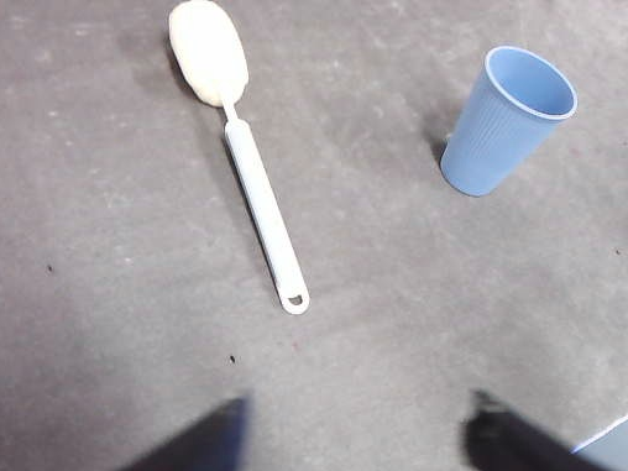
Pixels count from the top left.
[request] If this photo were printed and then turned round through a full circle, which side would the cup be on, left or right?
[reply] Right.
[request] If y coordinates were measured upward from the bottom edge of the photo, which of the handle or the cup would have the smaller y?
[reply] The handle.
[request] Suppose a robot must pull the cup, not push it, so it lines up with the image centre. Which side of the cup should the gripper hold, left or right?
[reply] Left.
